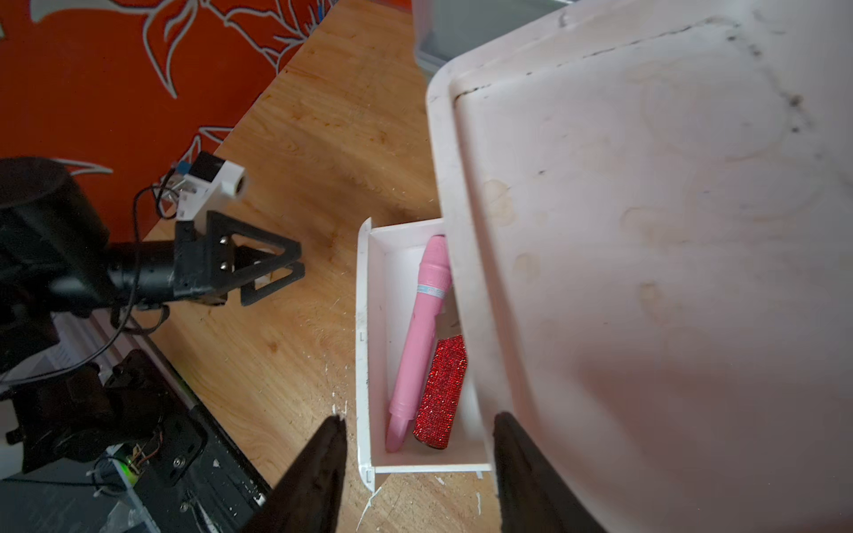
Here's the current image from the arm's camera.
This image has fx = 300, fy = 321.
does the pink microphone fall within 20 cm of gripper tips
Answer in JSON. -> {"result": false}
